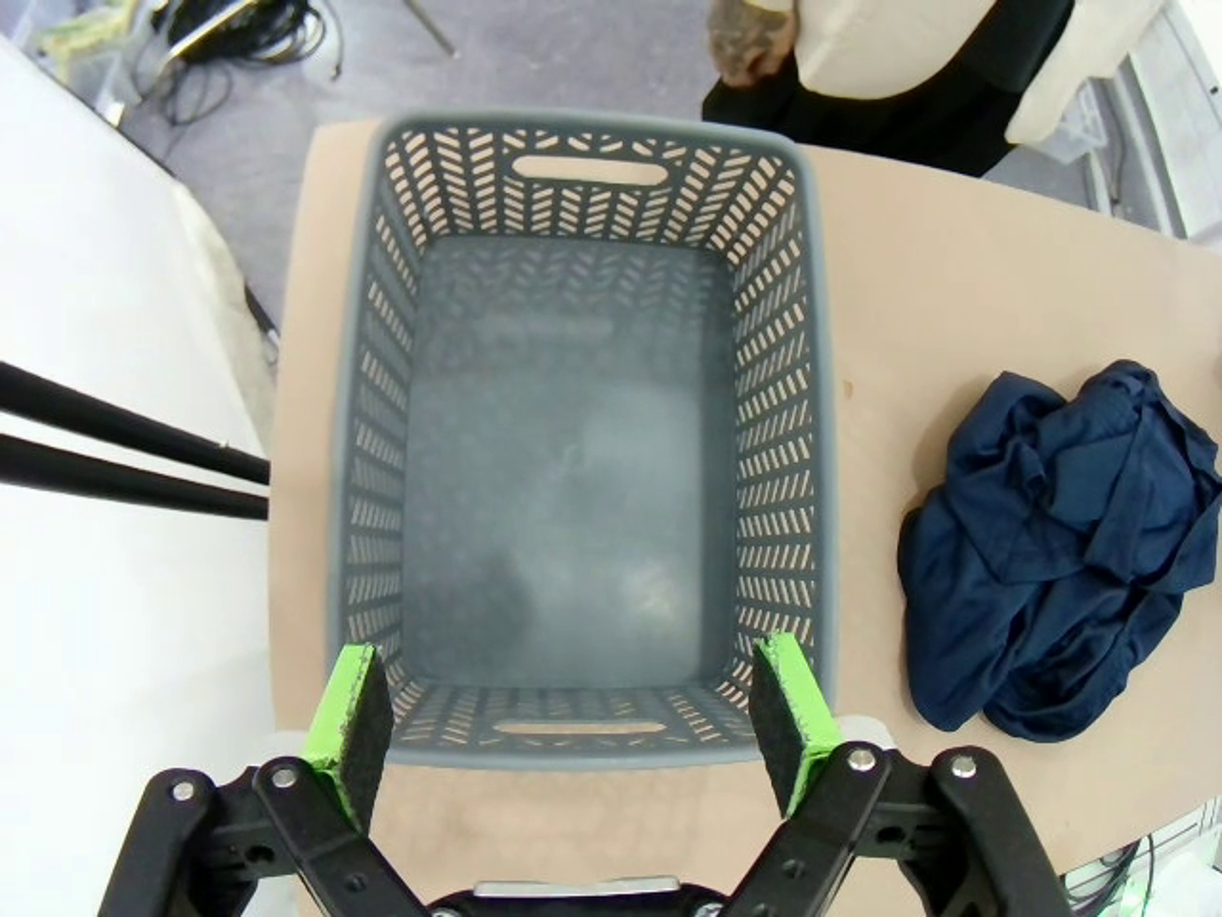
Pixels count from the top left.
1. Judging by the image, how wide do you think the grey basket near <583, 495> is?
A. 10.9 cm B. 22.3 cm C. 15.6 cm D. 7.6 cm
B
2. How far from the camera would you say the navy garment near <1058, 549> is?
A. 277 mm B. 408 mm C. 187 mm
B
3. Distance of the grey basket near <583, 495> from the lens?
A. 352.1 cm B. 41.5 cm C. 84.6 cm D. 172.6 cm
B
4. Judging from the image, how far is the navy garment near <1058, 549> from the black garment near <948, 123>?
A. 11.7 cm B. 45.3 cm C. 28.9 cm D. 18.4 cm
B
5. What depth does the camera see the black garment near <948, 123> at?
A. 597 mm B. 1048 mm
A
